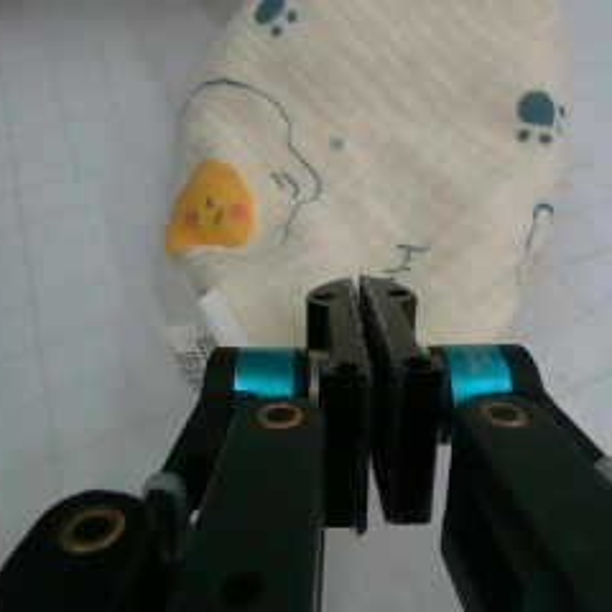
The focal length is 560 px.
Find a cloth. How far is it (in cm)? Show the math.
Location: (371, 144)
Opposite edges: (174, 172), (562, 172)
Span in pixels = 562 − 174 = 388 px
Real span ≈ 11.8 cm
Distance from the camera = focal length × real span / span in pixels = 560 × 11.8 / 388 = 17.0 cm
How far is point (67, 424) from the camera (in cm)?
15.9
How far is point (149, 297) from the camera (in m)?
0.19
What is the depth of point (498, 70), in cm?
16.5
